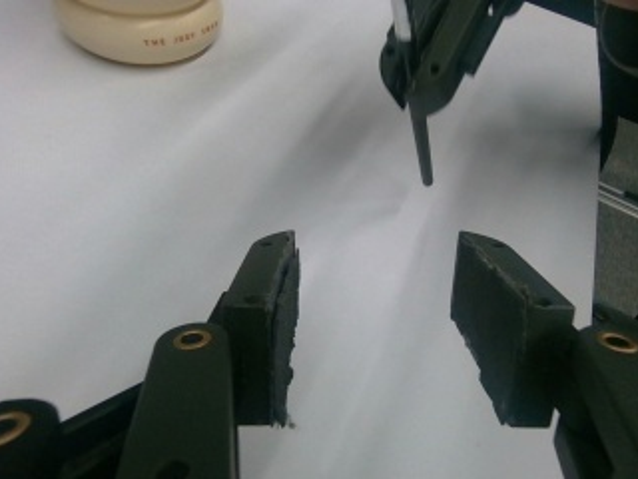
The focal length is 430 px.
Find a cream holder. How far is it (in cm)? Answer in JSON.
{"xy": [140, 24], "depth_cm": 24.7}
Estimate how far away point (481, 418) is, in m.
0.183
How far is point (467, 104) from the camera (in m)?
0.316
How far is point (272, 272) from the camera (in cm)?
8.5
